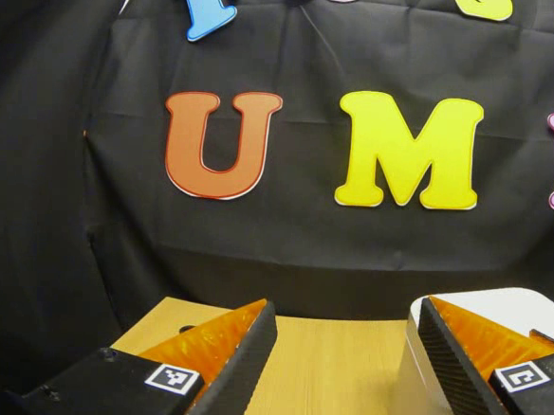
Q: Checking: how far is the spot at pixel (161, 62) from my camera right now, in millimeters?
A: 685 millimeters
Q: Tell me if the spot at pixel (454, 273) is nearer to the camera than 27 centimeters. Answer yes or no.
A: no
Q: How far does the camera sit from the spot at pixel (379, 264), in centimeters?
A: 65.2 centimeters
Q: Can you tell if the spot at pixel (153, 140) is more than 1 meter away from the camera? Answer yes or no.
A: no
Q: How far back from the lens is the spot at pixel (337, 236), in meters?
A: 0.661 meters
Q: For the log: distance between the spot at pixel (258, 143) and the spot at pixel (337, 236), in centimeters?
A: 29.3 centimeters
